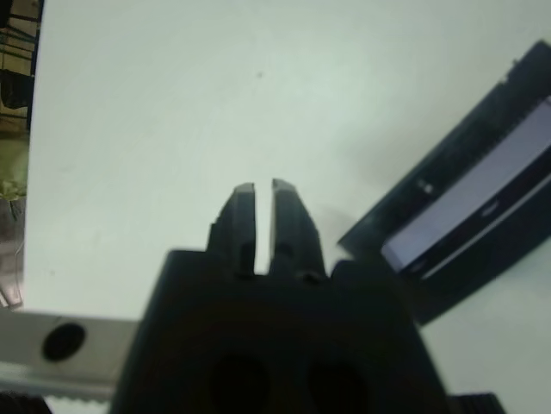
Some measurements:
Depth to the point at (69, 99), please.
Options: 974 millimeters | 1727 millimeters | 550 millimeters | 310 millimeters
310 millimeters
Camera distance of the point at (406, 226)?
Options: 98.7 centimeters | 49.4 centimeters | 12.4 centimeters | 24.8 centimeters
12.4 centimeters
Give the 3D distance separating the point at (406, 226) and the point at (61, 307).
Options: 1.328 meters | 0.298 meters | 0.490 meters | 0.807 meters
0.490 meters
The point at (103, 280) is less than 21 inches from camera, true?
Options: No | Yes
Yes
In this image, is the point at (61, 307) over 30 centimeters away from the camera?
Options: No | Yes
Yes
